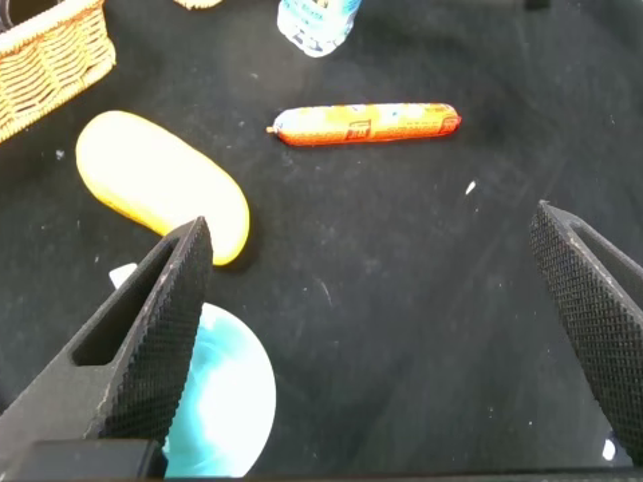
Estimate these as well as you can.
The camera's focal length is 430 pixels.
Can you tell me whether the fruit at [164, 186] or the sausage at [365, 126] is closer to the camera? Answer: the fruit
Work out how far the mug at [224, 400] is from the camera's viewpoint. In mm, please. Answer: roughly 251 millimetres
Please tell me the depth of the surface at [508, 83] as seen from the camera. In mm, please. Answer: roughly 438 millimetres
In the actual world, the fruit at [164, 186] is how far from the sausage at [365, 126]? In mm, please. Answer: roughly 163 millimetres
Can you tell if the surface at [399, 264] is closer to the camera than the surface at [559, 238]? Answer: no
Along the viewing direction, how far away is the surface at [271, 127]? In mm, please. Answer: roughly 337 millimetres
